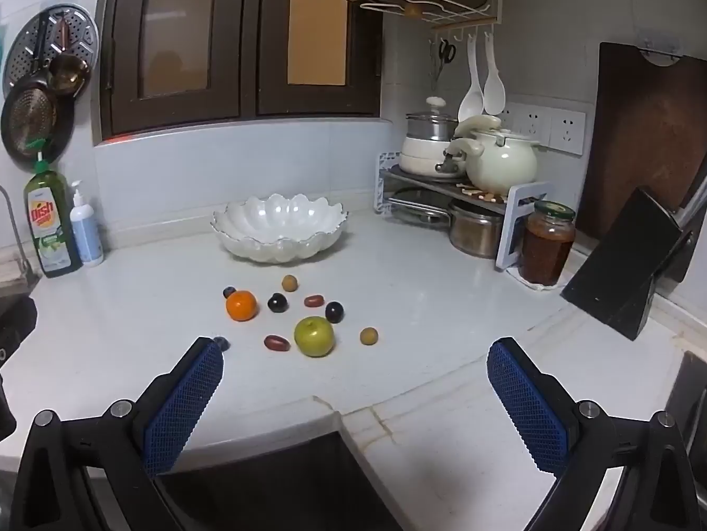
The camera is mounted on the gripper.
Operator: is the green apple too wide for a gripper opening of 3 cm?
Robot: yes
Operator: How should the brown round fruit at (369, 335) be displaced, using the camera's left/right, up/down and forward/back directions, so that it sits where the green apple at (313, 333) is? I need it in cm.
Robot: 6.6 cm left, 1.3 cm up, 3.5 cm back
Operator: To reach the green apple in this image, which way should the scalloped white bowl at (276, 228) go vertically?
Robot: down
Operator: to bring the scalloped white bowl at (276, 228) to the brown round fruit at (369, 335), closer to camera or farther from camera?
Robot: closer
